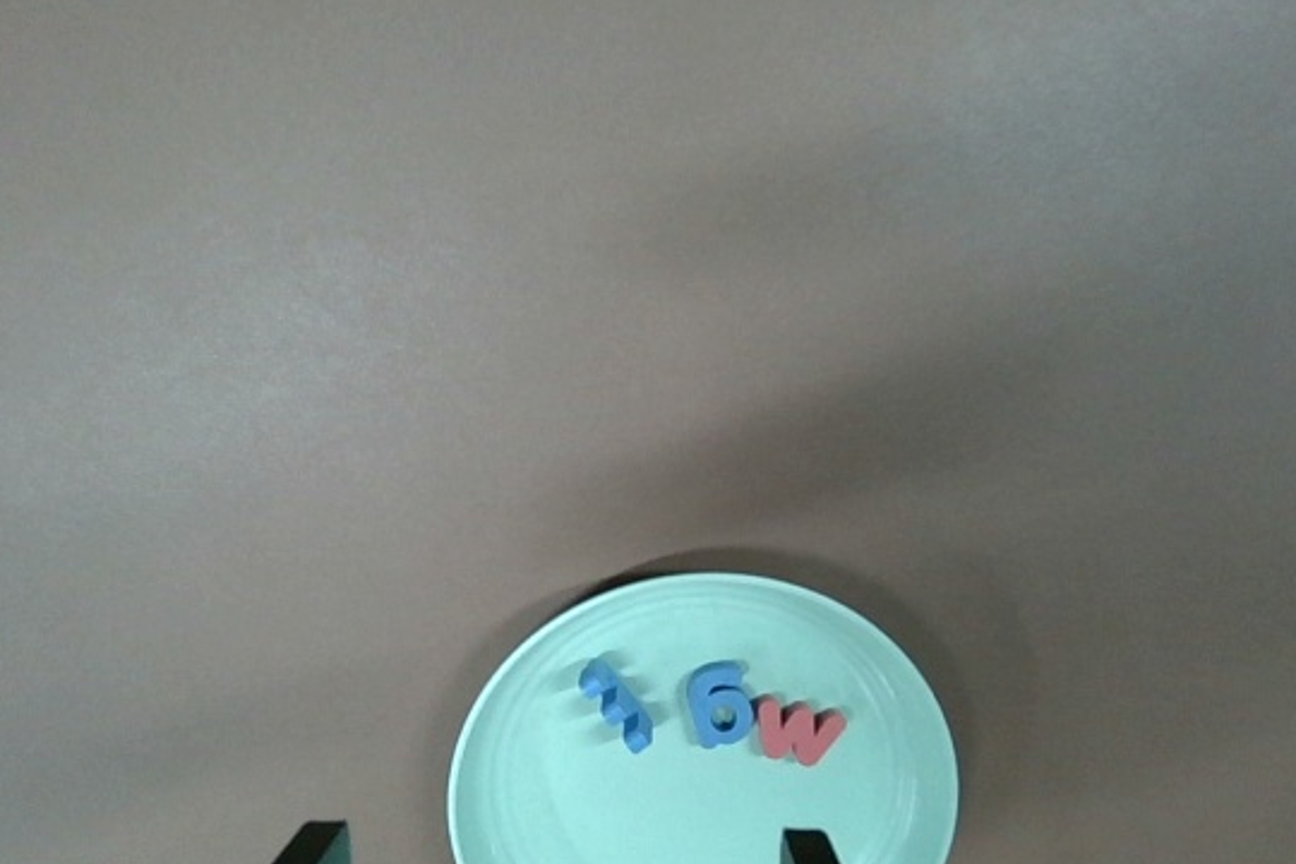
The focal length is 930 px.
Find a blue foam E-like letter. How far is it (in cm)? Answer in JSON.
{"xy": [603, 685], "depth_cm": 35.7}
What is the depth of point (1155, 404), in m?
0.35
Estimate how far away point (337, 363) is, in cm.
34.1
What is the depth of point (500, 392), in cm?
34.5
